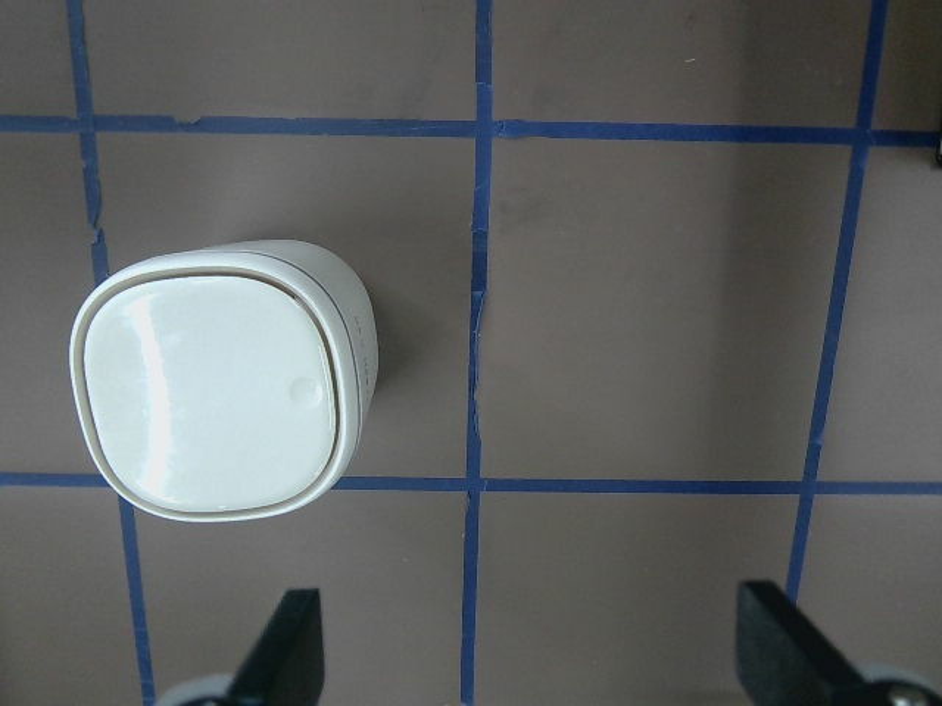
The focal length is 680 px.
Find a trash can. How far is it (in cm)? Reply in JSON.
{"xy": [221, 390], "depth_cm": 31.8}
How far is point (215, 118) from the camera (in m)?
0.417
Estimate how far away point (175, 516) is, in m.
0.333
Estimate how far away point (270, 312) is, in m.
0.309
